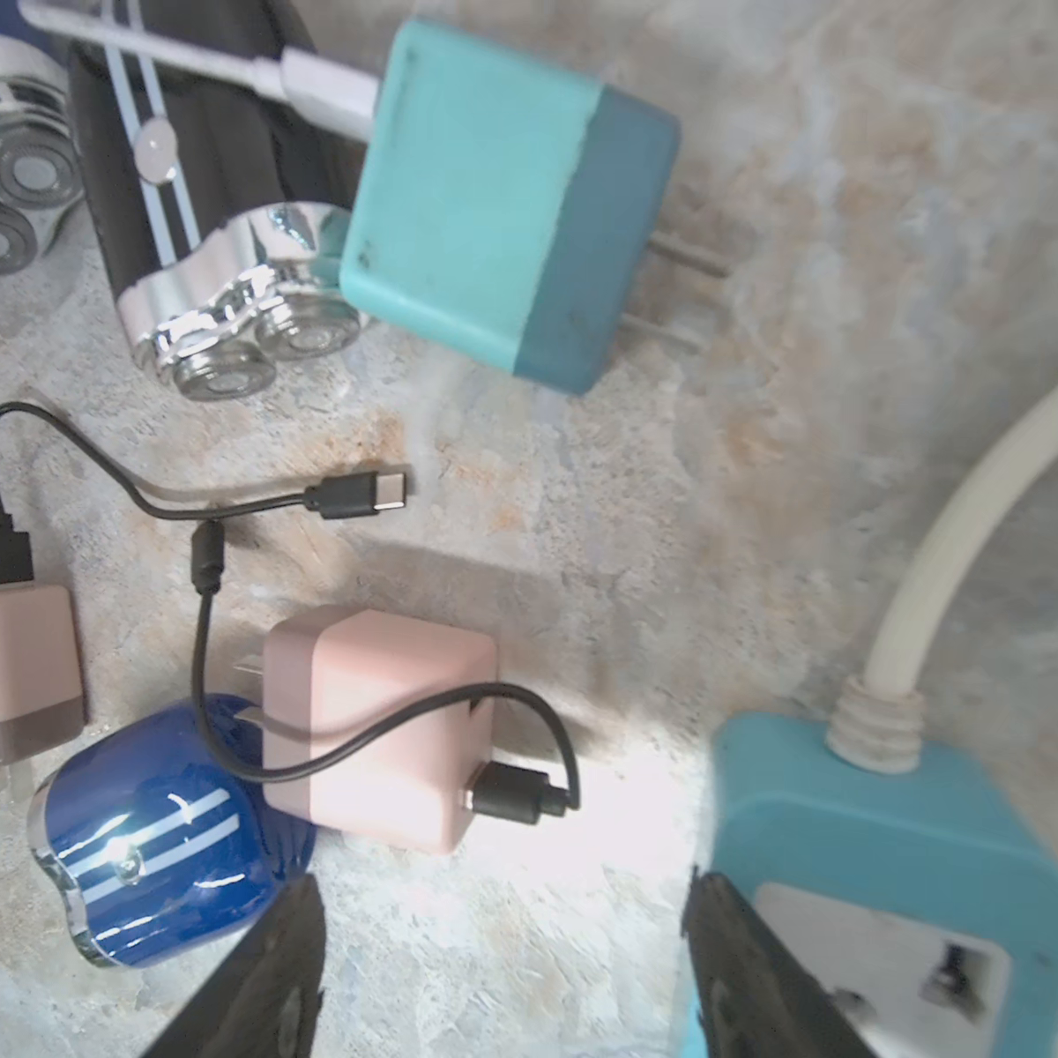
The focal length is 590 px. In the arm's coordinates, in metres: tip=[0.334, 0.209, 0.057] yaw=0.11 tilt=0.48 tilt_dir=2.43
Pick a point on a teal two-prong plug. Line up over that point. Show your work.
Teal two-prong plug: pixel (515, 174)
Spot straight below the gripper: (555, 808)
Error right in the picture ≈ -0.001 m
Error up in the picture ≈ 0.106 m
Picture right, in the arm's axes = (cos(yaw), sin(yaw)) = (cos(0.11), sin(0.11)) = (0.994, 0.110)
Picture up, in the arm's axes = (-sin(yaw), cos(yaw)) = (-0.110, 0.994)
Move = error right · picture right + error up · picture up = -0.001 · (0.994, 0.110) + 0.106 · (-0.110, 0.994) = (-0.013, 0.105) m
Target = tip + move = (0.334, 0.209) + (-0.013, 0.105) = (0.321, 0.314) m
Distance to move = √((-0.013)² + 0.105²) = 0.106 m
Lined up before the move (within 0.02 m)? 0.106 ≥ 0.02, so no
